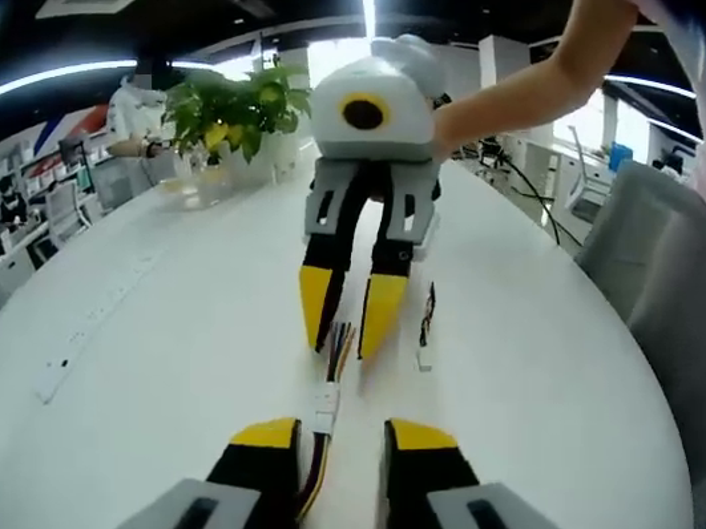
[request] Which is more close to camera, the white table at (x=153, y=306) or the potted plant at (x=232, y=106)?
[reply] The white table.
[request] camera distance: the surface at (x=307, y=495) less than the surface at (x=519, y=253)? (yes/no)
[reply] Yes.
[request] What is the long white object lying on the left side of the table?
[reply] It looks like a power strip.
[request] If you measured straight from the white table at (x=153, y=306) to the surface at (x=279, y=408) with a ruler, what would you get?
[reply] 20.0 cm.
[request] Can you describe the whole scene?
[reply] Two grippers with yellow-tipped black fingers are over a white table in an office, with a bundle of thin colored wires and a white connector between them. A person's arm reaches in from the right, behind the far gripper. A leafy green plant stands toward the back of the table, and desks and chairs are visible in the background.
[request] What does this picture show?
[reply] It shows two yellow-tipped grippers around thin colored wires joined by a white connector on a white table in an office.
